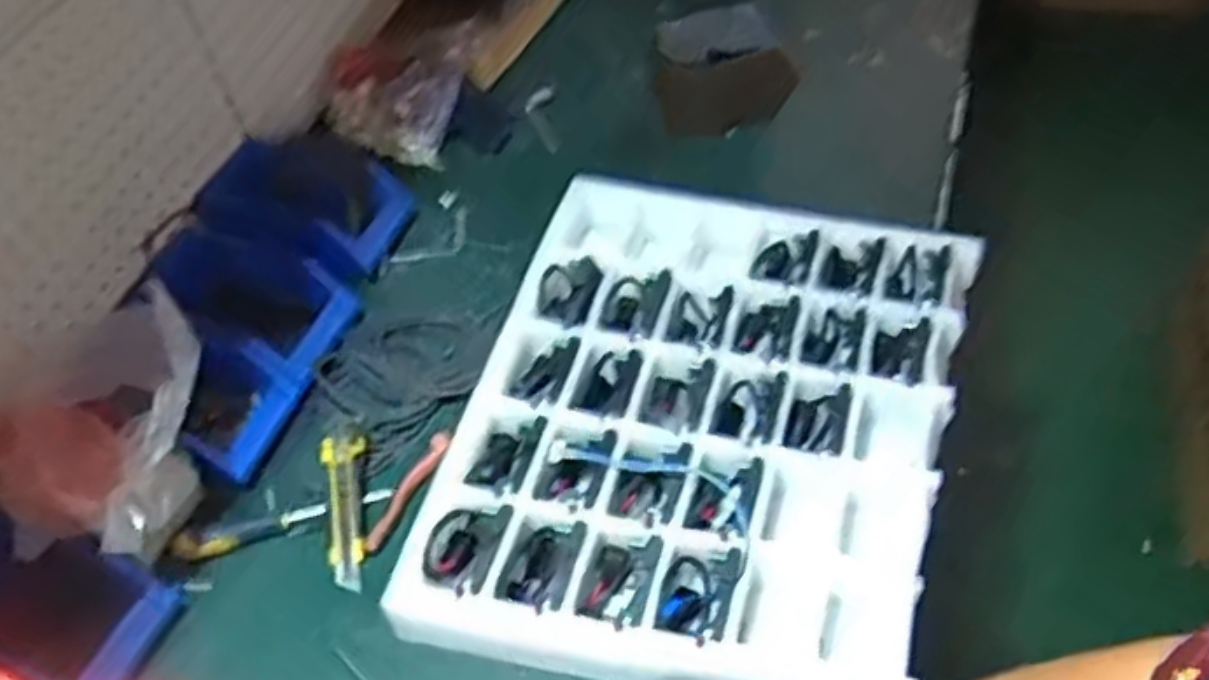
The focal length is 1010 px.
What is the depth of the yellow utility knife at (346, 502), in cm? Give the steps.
Opposite edges: (344, 432), (341, 588)
Real size parallel to the image plane ~ 14.3 cm
Size in pixels = sqrt((344 - 341)**2 + (588 - 432)**2) = 156 px
Distance from the camera = focal length * real size / size in pixels = 1010 * 14.3 / 156 = 92.6 cm
